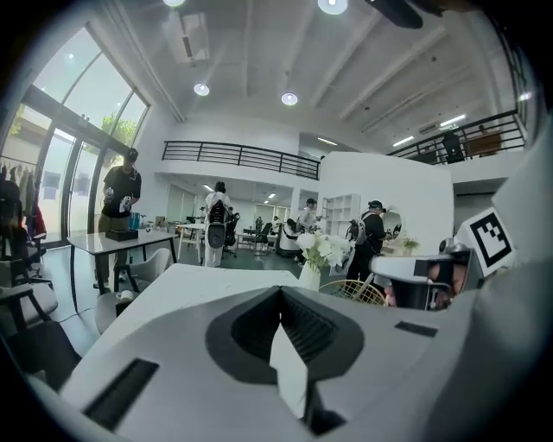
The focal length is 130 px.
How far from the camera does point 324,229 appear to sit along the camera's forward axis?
3.791m

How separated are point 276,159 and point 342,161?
237.3 centimetres

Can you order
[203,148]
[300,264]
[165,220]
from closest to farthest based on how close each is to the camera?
[300,264] → [203,148] → [165,220]

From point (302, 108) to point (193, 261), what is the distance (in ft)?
22.809

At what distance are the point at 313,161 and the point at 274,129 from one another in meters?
2.034

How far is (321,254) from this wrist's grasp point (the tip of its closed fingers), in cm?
27.3

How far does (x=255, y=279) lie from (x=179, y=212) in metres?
7.651

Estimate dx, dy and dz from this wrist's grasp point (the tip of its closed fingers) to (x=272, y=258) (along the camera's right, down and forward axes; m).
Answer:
(-0.120, 0.989, 3.487)

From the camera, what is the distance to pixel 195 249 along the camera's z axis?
3.375m

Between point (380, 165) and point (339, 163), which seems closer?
point (380, 165)

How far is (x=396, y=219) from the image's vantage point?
196.4 cm

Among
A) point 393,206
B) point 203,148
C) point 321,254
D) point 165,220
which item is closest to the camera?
point 321,254

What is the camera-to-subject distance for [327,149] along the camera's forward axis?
20.003ft

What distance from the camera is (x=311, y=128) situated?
483.5cm

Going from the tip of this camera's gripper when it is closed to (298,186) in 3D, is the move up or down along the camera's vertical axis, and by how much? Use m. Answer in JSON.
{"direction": "up", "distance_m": 1.321}

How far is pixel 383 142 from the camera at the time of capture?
17.710 feet

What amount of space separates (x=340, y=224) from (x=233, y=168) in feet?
12.530

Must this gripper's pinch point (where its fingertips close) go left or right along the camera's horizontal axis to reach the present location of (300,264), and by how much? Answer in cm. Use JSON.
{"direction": "right", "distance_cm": 61.2}

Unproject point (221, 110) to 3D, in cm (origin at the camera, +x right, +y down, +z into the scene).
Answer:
(-225.7, -457.1, 417.7)

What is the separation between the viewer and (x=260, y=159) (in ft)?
14.874

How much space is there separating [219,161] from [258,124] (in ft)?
7.216

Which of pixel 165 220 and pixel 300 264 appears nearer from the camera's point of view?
pixel 300 264

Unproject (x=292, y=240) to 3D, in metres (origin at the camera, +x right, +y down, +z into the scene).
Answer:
(0.466, 0.551, 3.782)

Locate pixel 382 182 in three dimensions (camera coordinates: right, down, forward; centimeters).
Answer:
(215.4, -80.0, 217.7)

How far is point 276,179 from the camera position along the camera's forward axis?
4485 millimetres

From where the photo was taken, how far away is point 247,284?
2.008 feet

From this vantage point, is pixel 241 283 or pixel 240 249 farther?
pixel 240 249
